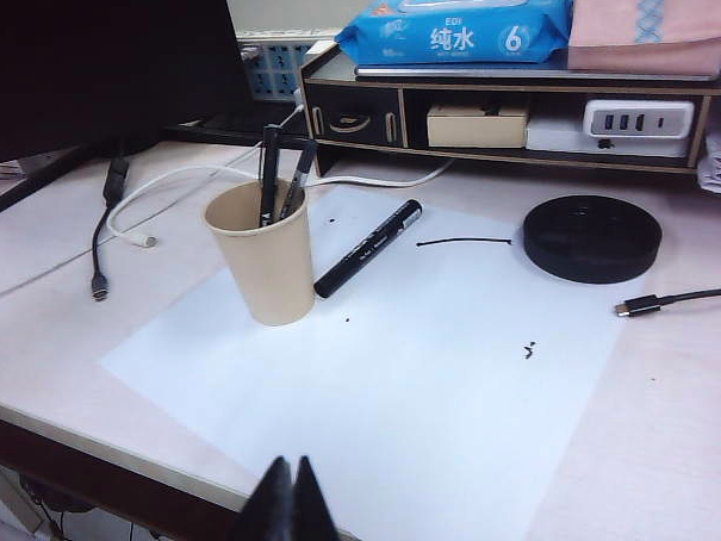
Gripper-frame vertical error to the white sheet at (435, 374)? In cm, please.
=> down by 16.9 centimeters
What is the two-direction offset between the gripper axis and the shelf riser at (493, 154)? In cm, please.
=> right by 13.6 centimeters, then down by 10.2 centimeters
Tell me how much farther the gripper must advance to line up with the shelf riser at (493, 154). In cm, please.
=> about 41.6 centimeters
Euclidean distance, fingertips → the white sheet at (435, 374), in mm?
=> about 268 millimeters
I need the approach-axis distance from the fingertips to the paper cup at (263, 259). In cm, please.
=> about 24.9 centimeters
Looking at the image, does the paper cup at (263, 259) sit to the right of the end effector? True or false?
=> false
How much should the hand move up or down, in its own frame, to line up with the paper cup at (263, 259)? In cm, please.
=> down by 11.4 centimeters
